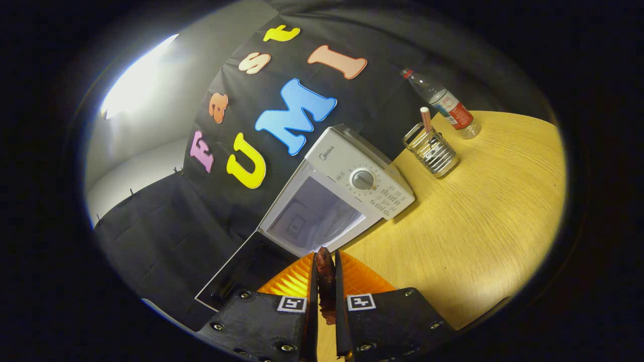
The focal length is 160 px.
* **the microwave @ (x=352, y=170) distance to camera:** 29.6 cm
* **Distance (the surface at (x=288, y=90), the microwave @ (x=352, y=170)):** 65.9 cm
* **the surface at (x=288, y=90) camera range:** 65.0 cm
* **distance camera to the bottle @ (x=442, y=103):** 22.8 cm
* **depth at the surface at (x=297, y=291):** 7.8 cm
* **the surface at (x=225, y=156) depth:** 90.1 cm
